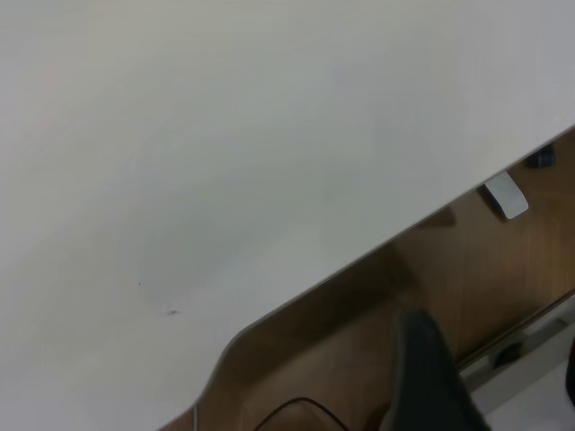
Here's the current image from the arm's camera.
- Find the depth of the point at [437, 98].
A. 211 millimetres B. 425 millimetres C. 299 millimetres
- B. 425 millimetres
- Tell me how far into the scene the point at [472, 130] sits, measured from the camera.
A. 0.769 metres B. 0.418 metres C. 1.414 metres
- B. 0.418 metres
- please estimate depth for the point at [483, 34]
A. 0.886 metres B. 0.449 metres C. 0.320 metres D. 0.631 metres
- B. 0.449 metres
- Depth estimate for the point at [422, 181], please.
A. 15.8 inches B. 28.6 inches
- A. 15.8 inches
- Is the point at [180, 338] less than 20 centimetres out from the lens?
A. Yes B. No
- B. No
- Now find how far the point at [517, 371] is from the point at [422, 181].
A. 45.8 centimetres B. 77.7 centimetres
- A. 45.8 centimetres
